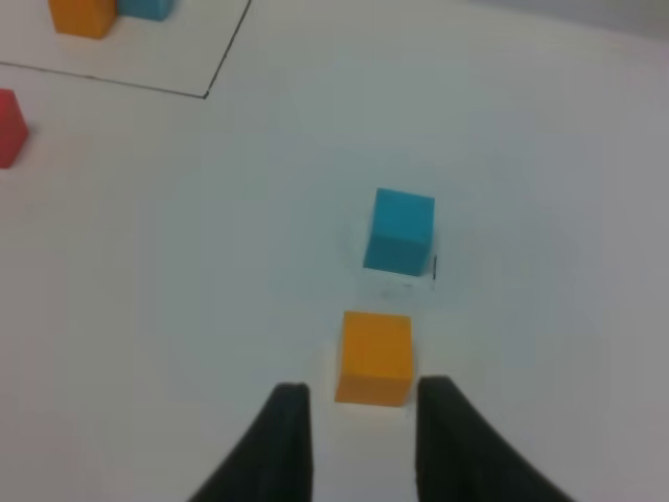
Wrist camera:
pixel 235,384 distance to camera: 37.4 cm
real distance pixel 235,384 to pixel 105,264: 12.2 cm
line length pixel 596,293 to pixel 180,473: 30.2 cm
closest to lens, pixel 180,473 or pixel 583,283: Pixel 180,473
